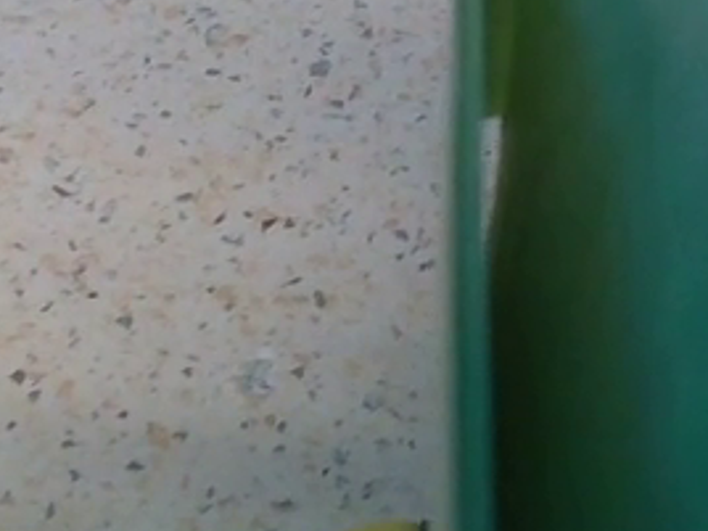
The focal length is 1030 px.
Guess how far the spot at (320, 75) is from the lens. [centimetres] 21.9
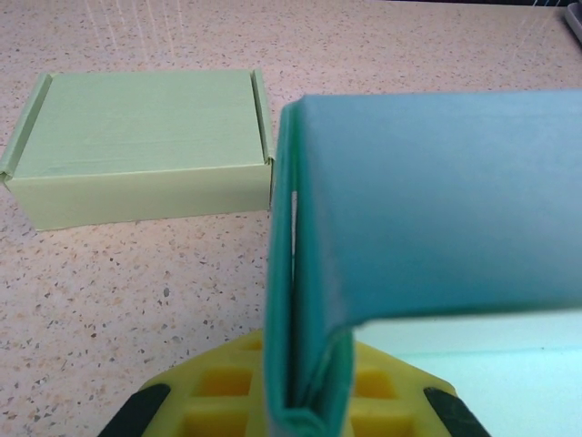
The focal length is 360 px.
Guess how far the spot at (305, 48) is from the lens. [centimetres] 37.7
